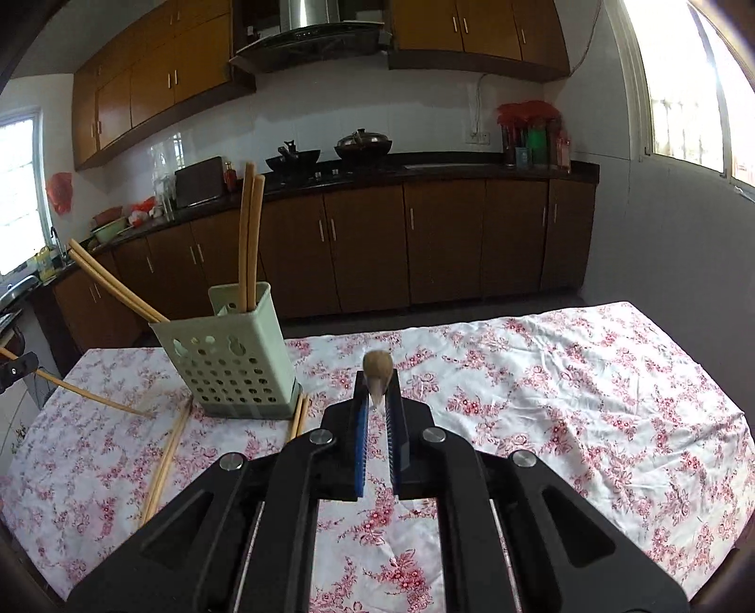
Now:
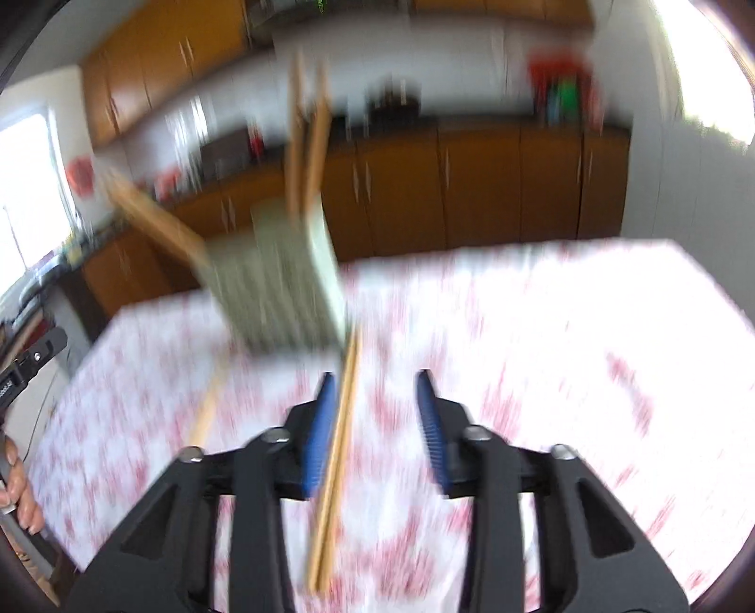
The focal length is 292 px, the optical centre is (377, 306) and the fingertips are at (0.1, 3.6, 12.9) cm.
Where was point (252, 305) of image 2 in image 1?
[206, 370]
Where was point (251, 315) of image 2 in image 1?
[205, 378]
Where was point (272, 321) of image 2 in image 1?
[225, 388]
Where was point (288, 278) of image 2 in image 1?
[238, 354]
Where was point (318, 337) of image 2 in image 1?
[267, 405]
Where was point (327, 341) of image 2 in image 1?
[275, 408]
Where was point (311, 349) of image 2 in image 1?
[262, 413]
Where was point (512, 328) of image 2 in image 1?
[454, 393]
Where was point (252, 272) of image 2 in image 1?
[205, 341]
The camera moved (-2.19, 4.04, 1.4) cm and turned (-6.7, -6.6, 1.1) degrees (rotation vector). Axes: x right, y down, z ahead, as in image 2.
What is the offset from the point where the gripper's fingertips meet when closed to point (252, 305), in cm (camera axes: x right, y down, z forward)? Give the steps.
Match in image 1: (206, 370)
Lens distortion: too large to triangulate
Depth: about 26.6 cm
Right of the camera: about -12.2 cm
Down from the camera: about -0.1 cm
Offset = (right, down, depth) - fingertips = (-12.2, -0.1, 26.6) - (0.1, 3.6, 12.9) = (-12.3, -3.7, 13.7) cm
If I closed now, would that point be between the fingertips? no
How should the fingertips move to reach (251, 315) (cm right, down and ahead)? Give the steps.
Match in image 1: (205, 378)
Lens distortion: too large to triangulate
Depth: about 27.4 cm
Right of the camera: about -12.6 cm
Down from the camera: about 0.9 cm
Offset = (right, down, depth) - fingertips = (-12.6, 0.9, 27.4) - (0.1, 3.6, 12.9) = (-12.7, -2.7, 14.5) cm
If I closed now, would that point be between the fingertips? no
